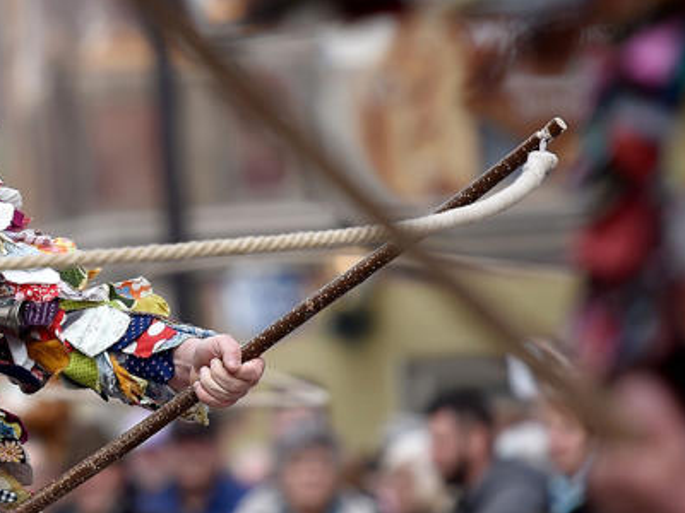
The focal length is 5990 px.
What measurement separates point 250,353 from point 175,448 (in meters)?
10.2

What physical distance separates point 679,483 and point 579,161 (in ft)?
1.41

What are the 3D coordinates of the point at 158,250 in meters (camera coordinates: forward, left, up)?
(8.48, 0.26, 0.01)

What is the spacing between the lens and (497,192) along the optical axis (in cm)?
935

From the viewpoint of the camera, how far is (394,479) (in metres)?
18.7

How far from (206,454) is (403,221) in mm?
12800

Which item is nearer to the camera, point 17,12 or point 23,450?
point 23,450

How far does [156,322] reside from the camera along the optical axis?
36.5 feet

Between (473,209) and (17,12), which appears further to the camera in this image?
(17,12)

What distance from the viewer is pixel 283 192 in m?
33.2

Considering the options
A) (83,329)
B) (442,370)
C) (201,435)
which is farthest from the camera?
(442,370)

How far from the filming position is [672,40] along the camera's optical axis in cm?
633

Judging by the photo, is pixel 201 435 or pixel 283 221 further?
pixel 283 221

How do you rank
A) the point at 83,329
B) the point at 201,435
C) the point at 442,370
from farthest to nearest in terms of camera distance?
1. the point at 442,370
2. the point at 201,435
3. the point at 83,329

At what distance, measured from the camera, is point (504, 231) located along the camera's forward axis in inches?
1264

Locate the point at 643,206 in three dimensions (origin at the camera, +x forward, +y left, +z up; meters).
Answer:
(6.53, -0.33, 0.06)

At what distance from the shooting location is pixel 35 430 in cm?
1998

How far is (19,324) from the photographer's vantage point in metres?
11.2

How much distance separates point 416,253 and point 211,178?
26.6 m

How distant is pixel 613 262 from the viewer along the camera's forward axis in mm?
6535

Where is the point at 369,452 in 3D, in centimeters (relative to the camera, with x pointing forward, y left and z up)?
(2768, -12, -91)

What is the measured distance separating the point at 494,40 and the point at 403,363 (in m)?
25.5

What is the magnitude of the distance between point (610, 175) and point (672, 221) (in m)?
0.24
